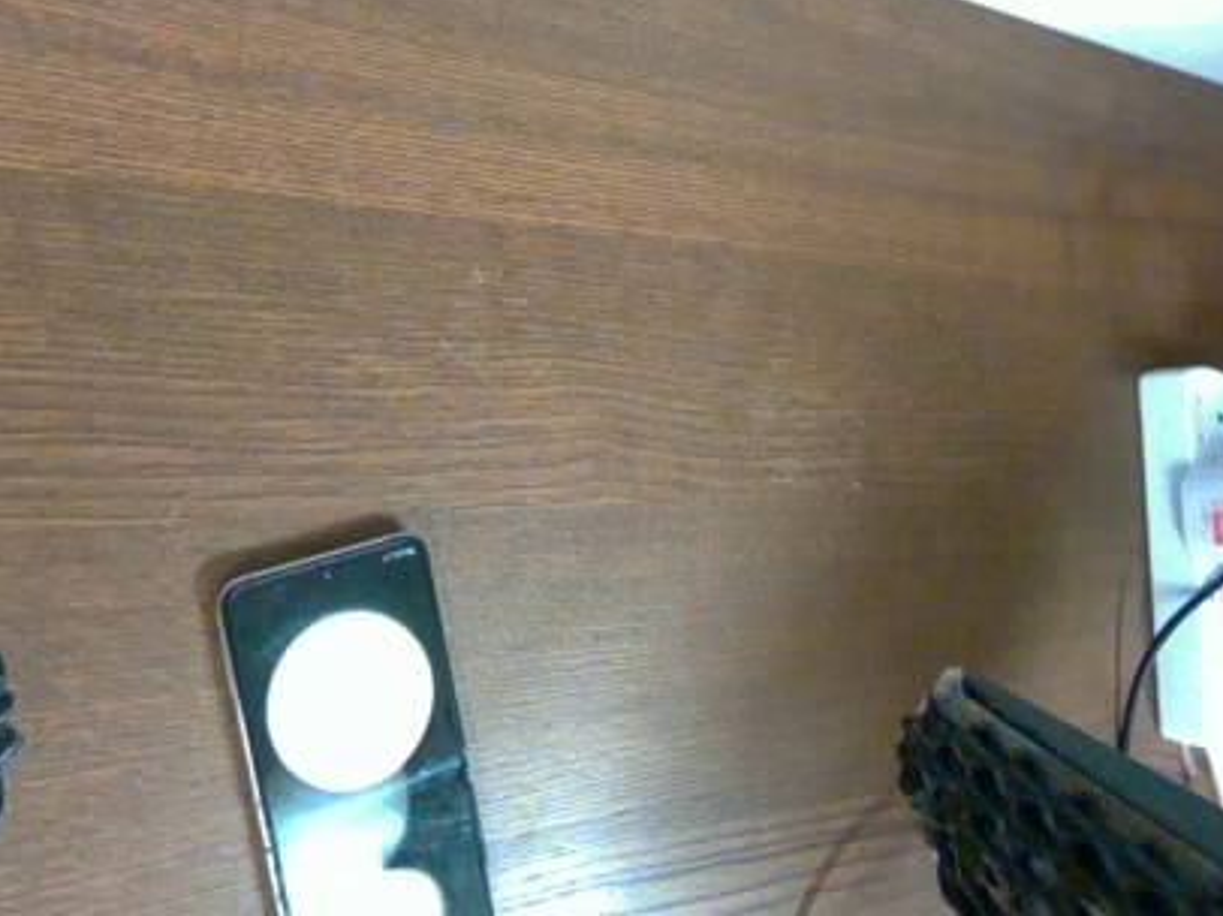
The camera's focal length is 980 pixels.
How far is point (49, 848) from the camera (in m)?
0.276
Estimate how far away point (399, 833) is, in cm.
32.1
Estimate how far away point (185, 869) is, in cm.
29.2
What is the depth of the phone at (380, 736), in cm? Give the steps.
Real size: about 7.1 cm
Endpoints: (249, 764), (458, 721)
Size in pixels = sqrt((458 - 249)^2 + (764 - 721)^2) = 213 px
Depth = focal length * real size / size in pixels = 980 * 7.1 / 213 = 32.7 cm
